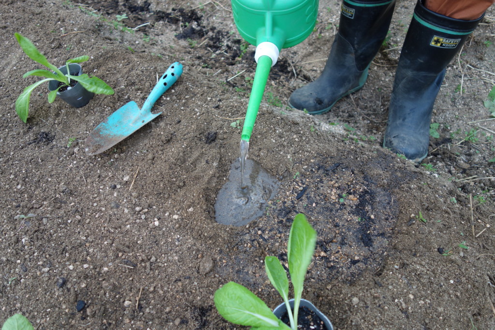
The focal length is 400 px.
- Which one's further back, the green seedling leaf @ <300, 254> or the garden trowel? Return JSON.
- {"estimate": "garden trowel"}
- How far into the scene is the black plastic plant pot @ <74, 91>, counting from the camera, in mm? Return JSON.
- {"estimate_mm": 909}
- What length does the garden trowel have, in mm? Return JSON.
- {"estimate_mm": 283}
